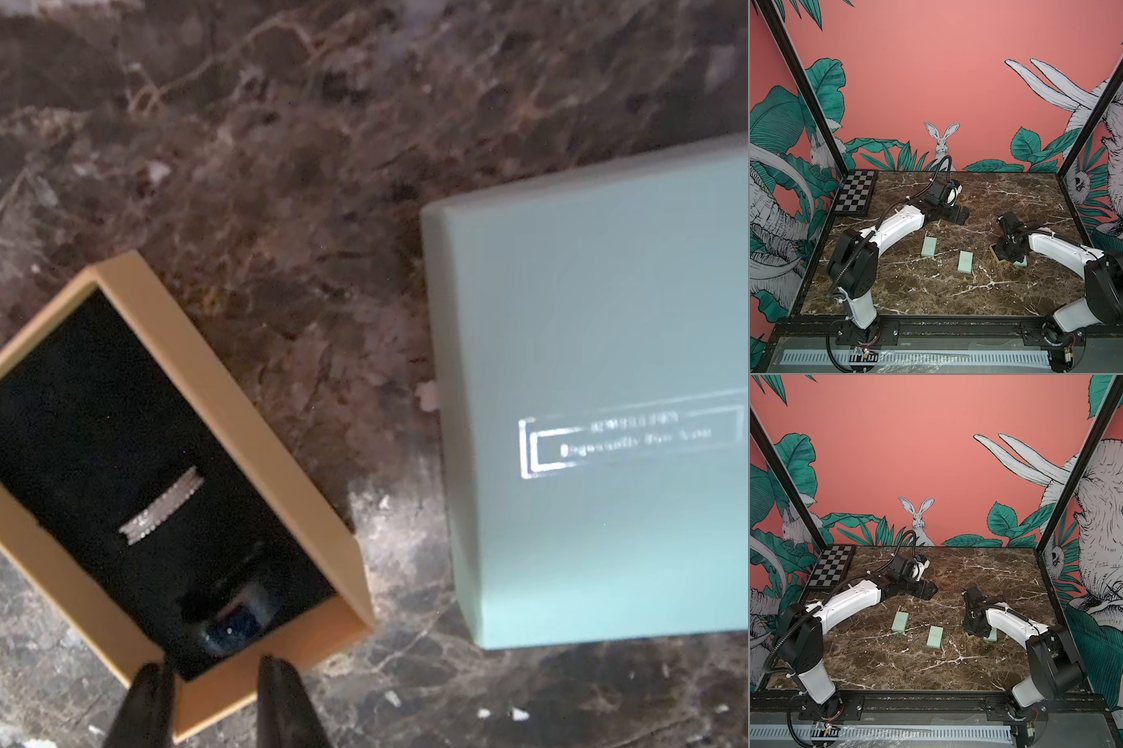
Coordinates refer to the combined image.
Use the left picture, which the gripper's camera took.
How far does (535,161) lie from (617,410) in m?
0.042

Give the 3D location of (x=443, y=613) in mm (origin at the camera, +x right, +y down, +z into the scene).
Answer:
(14, 51, 135)

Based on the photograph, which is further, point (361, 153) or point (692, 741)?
point (692, 741)

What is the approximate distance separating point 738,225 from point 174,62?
0.092 m

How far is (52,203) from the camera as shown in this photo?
9.4 centimetres

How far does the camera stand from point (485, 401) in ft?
0.333

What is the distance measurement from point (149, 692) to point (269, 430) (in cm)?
5.0

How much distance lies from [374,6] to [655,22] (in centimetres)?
4.5

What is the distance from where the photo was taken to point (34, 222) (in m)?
0.094

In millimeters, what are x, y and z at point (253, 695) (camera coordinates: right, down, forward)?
(-23, 58, 103)

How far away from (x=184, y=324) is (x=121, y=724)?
0.062m

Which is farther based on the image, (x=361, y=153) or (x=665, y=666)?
(x=665, y=666)

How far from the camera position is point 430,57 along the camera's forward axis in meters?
0.100

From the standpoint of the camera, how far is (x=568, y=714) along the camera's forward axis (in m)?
0.148

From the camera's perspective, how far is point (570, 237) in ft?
0.313

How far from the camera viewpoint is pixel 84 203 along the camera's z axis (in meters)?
0.095

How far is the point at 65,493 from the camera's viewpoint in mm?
96

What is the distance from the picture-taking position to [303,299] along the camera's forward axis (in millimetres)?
108

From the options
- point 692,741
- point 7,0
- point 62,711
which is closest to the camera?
point 7,0

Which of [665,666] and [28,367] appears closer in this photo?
[28,367]

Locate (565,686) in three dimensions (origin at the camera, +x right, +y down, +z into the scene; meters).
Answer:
(0.041, 0.068, 0.145)

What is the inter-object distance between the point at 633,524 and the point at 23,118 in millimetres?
131

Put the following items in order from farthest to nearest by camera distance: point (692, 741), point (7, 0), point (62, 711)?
point (692, 741), point (62, 711), point (7, 0)
